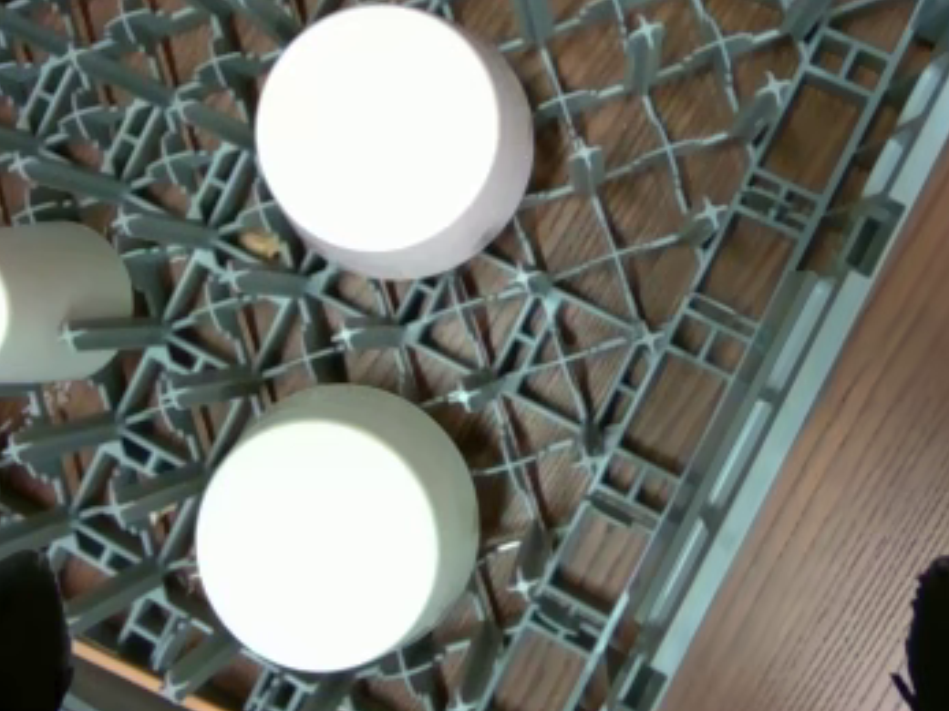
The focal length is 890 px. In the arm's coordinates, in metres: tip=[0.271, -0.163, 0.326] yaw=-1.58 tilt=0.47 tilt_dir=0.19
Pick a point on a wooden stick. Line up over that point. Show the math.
Wooden stick: at (143, 679)
Where the gripper would land: (557, 371)
Offset right in the image ≈ -0.193 m
Offset up in the image ≈ -0.147 m
Image right, in the arm's axes = (cos(yaw), sin(yaw)) = (cos(-1.58), sin(-1.58)) = (-0.009, -1.000)
Image up, in the arm's axes = (-sin(yaw), cos(yaw)) = (1.000, -0.009)
Move = offset right * image right + offset up * image up = -0.193 * (-0.009, -1.000) + (-0.147) * (1.000, -0.009) = (-0.145, 0.194) m
New position = tip + move = (0.271, -0.163) + (-0.145, 0.194) = (0.126, 0.031) m
Length of the move = sqrt((-0.145)^2 + 0.194^2) = 0.242 m
Lined up to begin with (within 0.02 m)? 0.242 >= 0.02, so no
